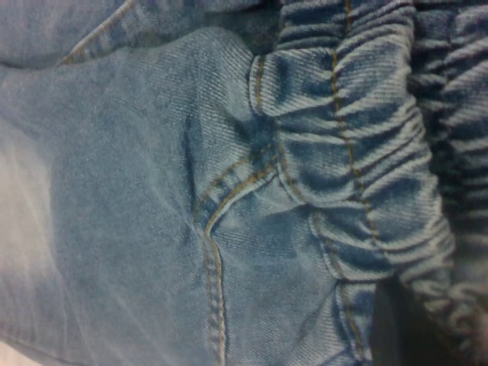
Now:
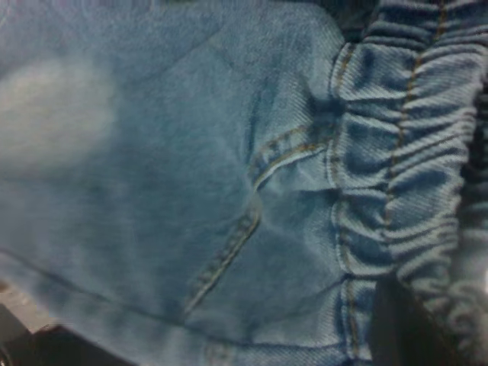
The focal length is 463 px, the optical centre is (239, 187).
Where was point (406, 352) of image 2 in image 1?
on the gripper
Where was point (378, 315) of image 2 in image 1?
on the gripper
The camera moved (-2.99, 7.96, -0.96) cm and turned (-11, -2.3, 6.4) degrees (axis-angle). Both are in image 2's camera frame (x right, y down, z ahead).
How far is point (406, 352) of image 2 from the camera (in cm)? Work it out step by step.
Match in image 1: it moves with the camera, so can't triangulate
Estimated depth ≈ 8.9 cm
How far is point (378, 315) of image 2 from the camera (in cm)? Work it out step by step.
Match in image 1: it moves with the camera, so can't triangulate
Estimated depth ≈ 11.8 cm
